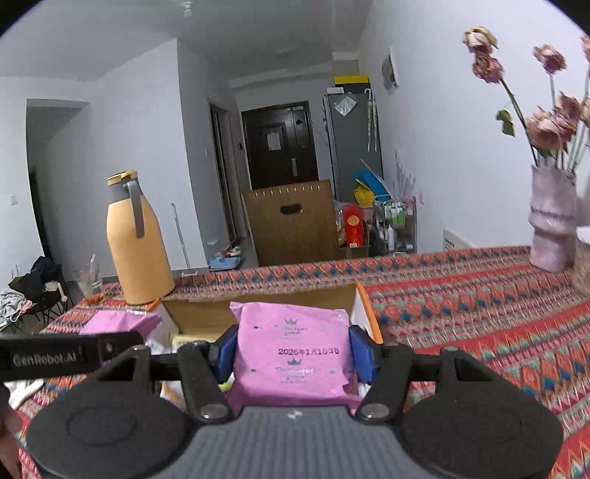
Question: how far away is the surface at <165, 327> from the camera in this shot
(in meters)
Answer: about 0.407 meters

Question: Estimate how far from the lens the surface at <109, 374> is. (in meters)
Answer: about 0.066 meters

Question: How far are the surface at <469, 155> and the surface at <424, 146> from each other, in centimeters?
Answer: about 59.4 centimeters

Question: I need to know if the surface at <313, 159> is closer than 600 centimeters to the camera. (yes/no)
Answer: yes

